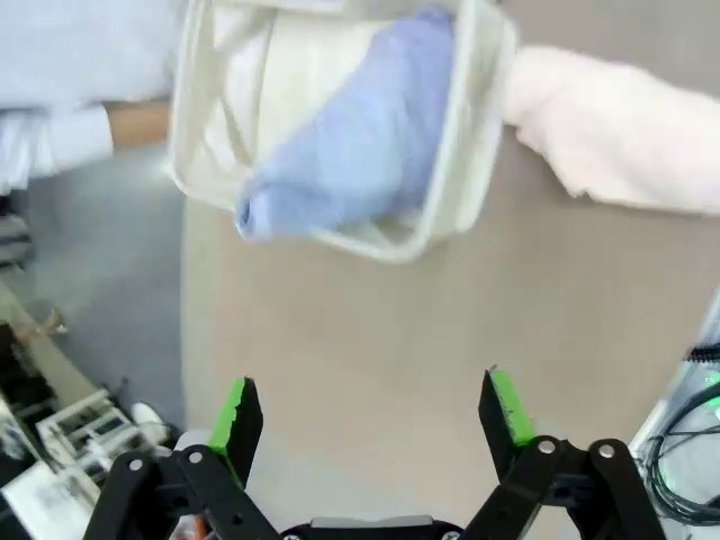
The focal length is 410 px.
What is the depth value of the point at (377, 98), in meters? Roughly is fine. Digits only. 0.29
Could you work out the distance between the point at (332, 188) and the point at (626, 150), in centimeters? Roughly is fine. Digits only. 21
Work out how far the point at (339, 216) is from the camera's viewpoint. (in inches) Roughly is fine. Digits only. 12
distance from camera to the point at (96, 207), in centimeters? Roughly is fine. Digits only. 221
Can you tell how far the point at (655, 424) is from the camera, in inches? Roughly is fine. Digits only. 18
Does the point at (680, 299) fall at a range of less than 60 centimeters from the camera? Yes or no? yes
